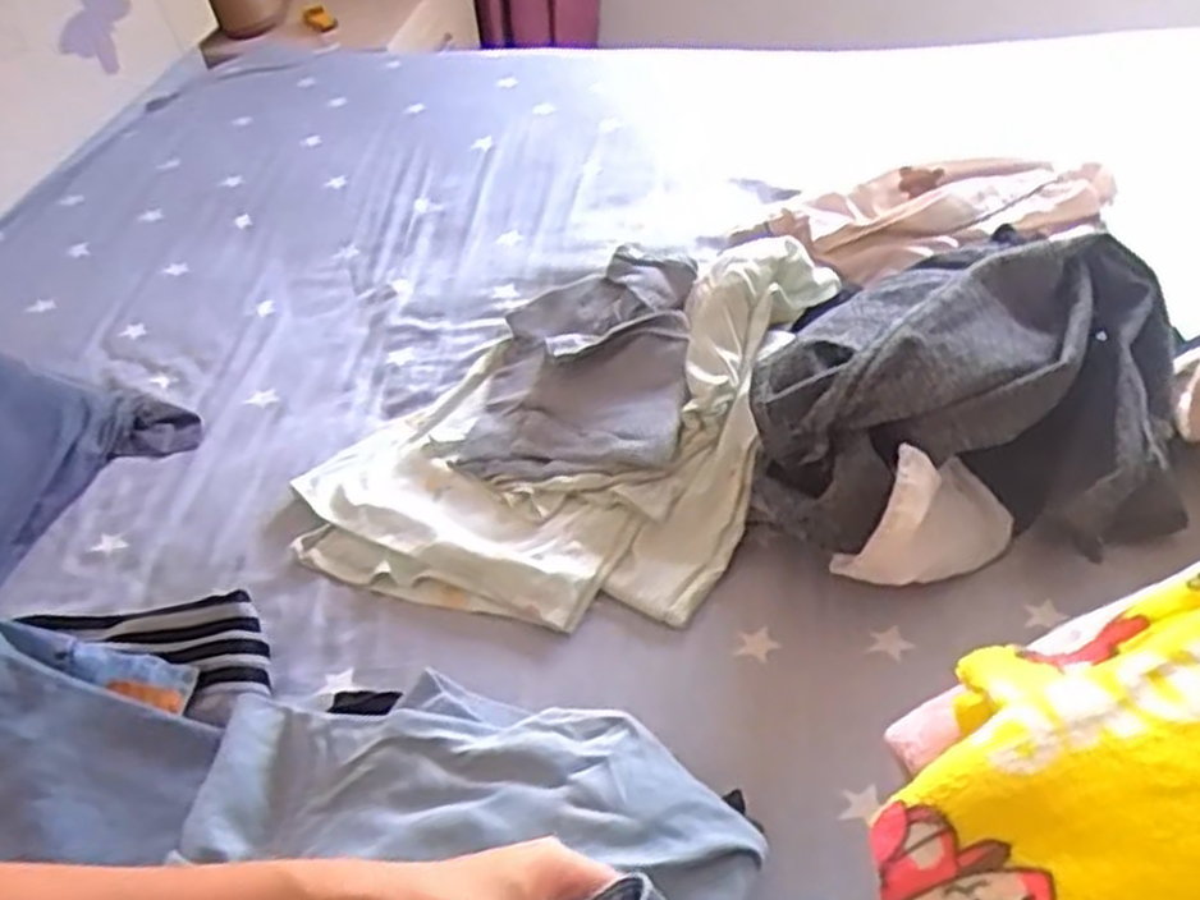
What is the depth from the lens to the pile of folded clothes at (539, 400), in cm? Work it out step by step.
Edges: (354, 584), (799, 244)
True size across the line of sight: about 46.6 cm
Apparent size = sqrt((799 - 354)^2 + (584 - 244)^2) = 560 px
Focal length: about 1010 px
Depth = focal length * true size / apparent size = 1010 * 46.6 / 560 = 84.0 cm
